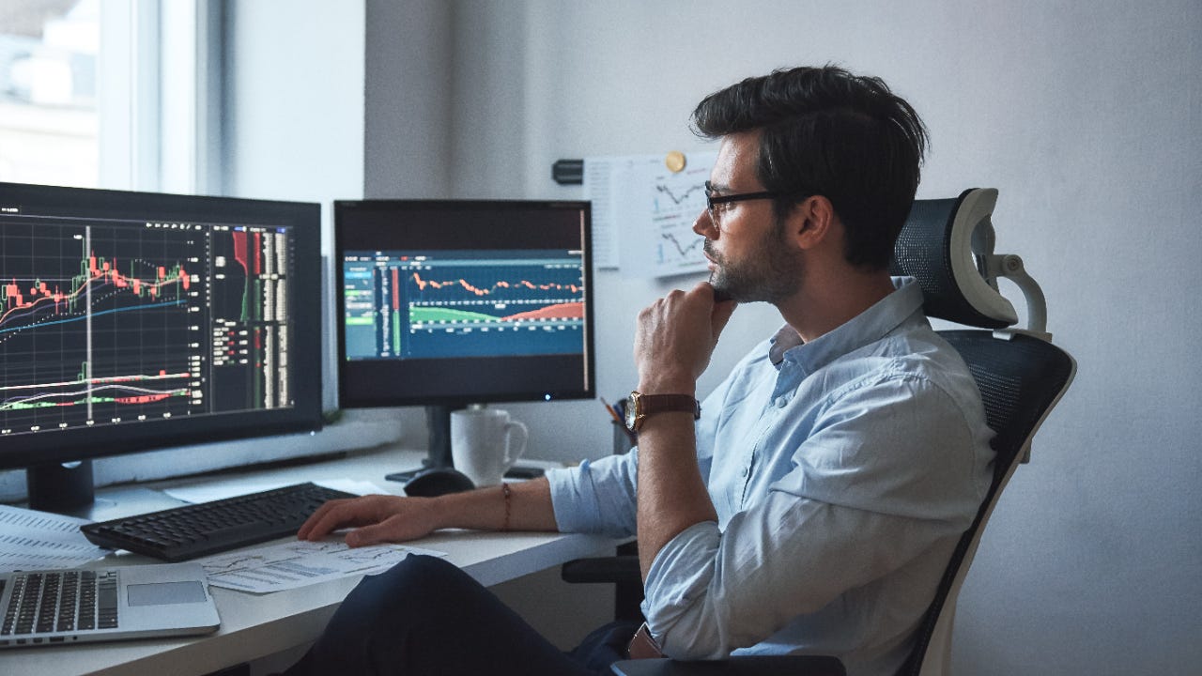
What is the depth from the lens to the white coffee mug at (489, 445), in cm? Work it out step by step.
Edges: (485, 406), (485, 487)
Actual size across the view ≈ 14.0 cm
Apparent size = 487 - 406 = 81 px
Focal length ≈ 1030 px
Depth = focal length × actual size / apparent size = 1030 × 14.0 / 81 = 178.0 cm
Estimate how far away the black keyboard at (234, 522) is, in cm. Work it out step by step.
Edges: (97, 546), (356, 495)
Actual size across the view ≈ 34.4 cm
Apparent size = √((356 - 97)² + (546 - 495)²) = 264 px
Depth = focal length × actual size / apparent size = 1030 × 34.4 / 264 = 134.2 cm
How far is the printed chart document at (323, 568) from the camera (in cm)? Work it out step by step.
Edges: (211, 586), (424, 547)
Actual size across the view ≈ 26.1 cm
Apparent size = √((424 - 211)² + (586 - 547)²) = 217 px
Depth = focal length × actual size / apparent size = 1030 × 26.1 / 217 = 123.9 cm
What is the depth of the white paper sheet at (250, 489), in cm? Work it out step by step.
Edges: (167, 495), (380, 485)
Actual size across the view ≈ 35.3 cm
Apparent size = √((380 - 167)² + (495 - 485)²) = 213 px
Depth = focal length × actual size / apparent size = 1030 × 35.3 / 213 = 170.7 cm
